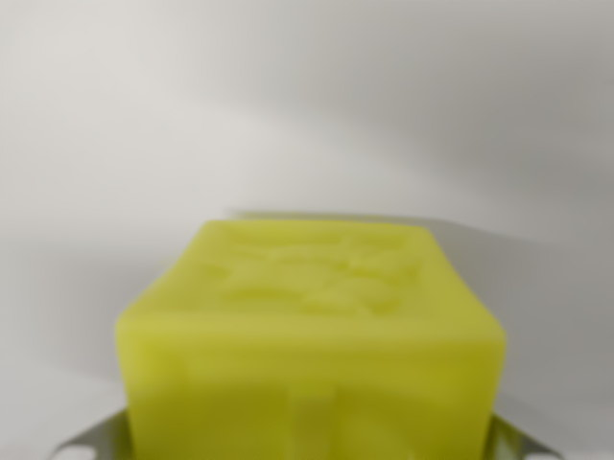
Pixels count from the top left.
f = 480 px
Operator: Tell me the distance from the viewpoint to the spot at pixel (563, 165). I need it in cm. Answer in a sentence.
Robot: From where the picture was taken, the spot at pixel (563, 165) is about 12.1 cm away.
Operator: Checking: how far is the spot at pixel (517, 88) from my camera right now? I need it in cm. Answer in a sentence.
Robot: From where the picture was taken, the spot at pixel (517, 88) is about 11.6 cm away.
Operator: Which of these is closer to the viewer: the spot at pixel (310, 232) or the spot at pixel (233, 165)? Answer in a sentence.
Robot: Comparing the spot at pixel (310, 232) and the spot at pixel (233, 165), the smaller distance from the camera belongs to the spot at pixel (310, 232).
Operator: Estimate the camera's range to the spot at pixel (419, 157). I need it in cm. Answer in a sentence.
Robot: The distance between the lens and the spot at pixel (419, 157) is 12.1 cm.
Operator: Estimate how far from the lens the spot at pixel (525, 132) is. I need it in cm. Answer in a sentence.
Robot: The spot at pixel (525, 132) lies at roughly 11.9 cm from the camera.
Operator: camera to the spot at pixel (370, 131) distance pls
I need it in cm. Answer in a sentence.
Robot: The photo places the spot at pixel (370, 131) at a depth of 11.9 cm.
